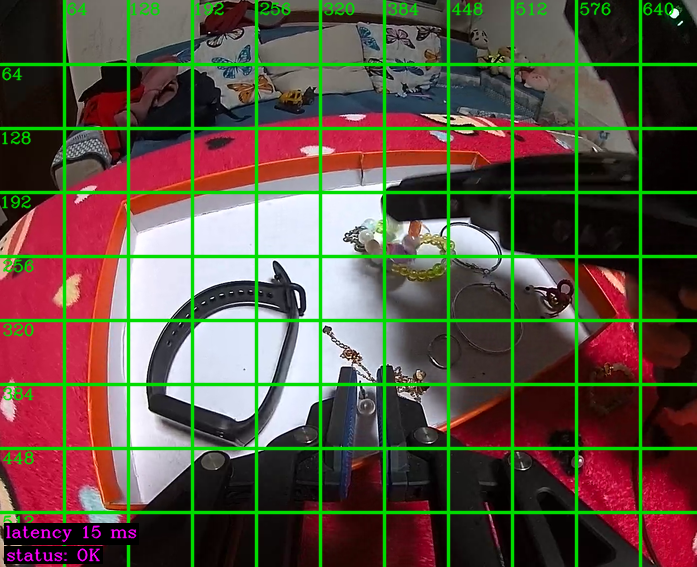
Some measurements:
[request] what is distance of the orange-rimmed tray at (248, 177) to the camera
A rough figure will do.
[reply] 201 millimetres.
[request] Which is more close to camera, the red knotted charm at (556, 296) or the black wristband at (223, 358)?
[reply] The black wristband.
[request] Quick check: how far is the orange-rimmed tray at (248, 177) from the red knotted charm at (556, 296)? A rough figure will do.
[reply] 233 millimetres.
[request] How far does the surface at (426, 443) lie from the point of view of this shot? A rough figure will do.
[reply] 74 millimetres.
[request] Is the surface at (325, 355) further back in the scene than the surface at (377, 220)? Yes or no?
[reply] No.
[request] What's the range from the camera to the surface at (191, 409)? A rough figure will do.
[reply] 103 millimetres.
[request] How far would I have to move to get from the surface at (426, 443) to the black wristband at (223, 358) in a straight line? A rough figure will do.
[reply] 109 millimetres.
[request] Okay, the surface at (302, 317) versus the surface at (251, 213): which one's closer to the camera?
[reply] The surface at (302, 317).
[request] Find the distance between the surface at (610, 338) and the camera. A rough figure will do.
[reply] 175 millimetres.
